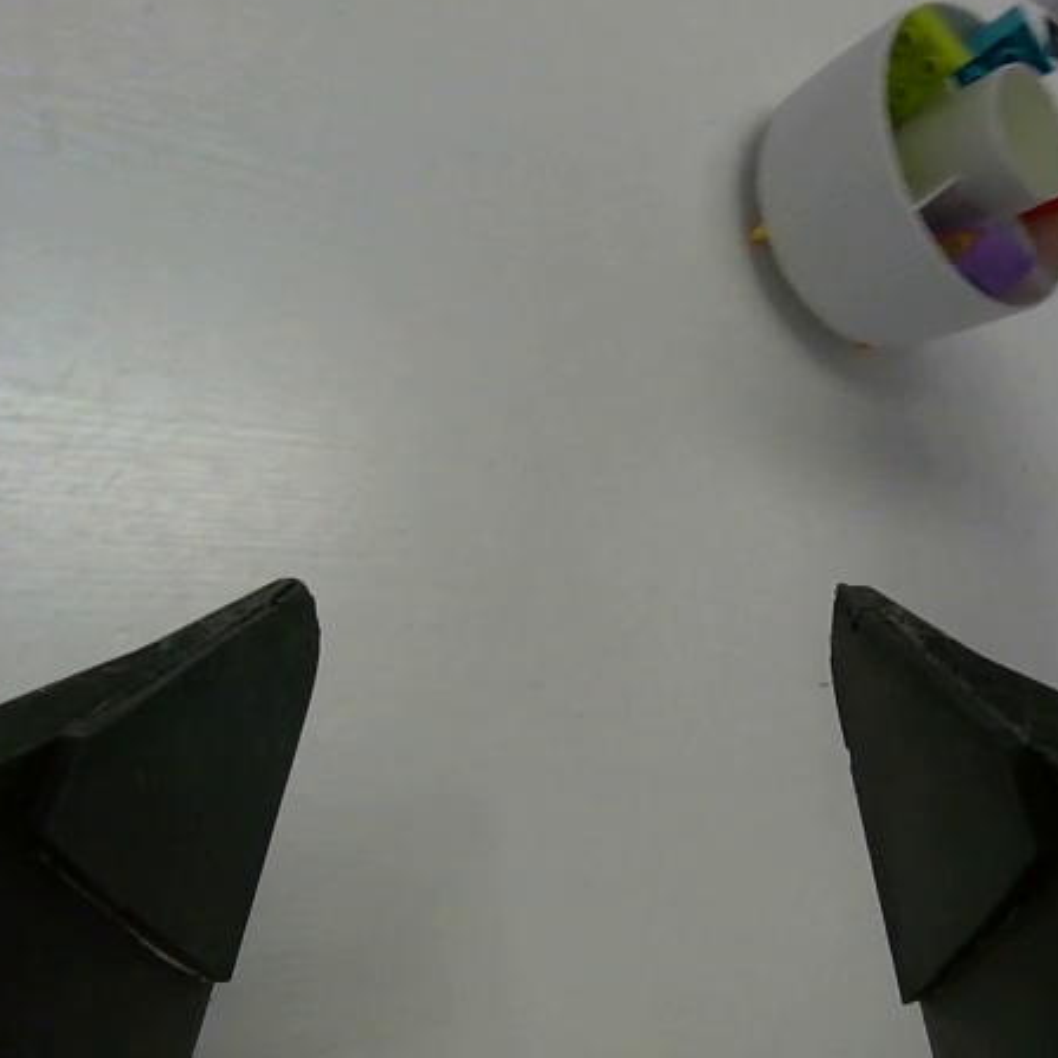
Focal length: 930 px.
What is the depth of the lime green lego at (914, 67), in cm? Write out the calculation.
Actual span ≈ 3.1 cm
Edge pixels: (893, 42), (938, 94)
Span in the image = √((938 - 893)² + (94 - 42)²) = 69 px
Distance from the camera = focal length × actual span / span in the image = 930 × 3.1 / 69 = 41.8 cm
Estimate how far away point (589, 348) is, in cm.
40.0
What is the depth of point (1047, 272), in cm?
45.5
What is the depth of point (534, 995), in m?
0.343
